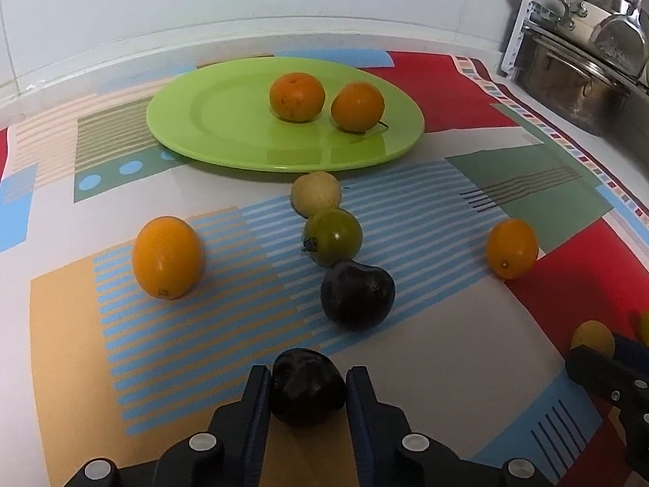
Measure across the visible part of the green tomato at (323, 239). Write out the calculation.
True span ≈ 2.9 cm
Endpoints: (302, 247), (361, 226)
Span in pixels = √((361 - 302)² + (247 - 226)²) = 63 px
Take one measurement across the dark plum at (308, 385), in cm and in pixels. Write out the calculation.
True span ≈ 2.6 cm
Endpoints: (305, 426), (311, 350)
Span in pixels = √((311 - 305)² + (426 - 350)²) = 76 px
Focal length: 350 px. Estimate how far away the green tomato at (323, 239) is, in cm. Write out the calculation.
Depth = focal length · true span / span in pixels = 350 · 2.9 / 63 = 16.1 cm
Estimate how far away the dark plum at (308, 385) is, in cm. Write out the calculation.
Depth = focal length · true span / span in pixels = 350 · 2.6 / 76 = 12.0 cm
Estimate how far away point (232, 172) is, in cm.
21.3
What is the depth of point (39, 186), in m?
0.199
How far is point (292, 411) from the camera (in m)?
0.111
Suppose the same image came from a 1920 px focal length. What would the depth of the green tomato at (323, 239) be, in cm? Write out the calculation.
Depth = focal length · true span / span in pixels = 1920 · 2.9 / 63 = 88.4 cm
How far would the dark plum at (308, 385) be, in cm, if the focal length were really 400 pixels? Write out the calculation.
Depth = focal length · true span / span in pixels = 400 · 2.6 / 76 = 13.7 cm
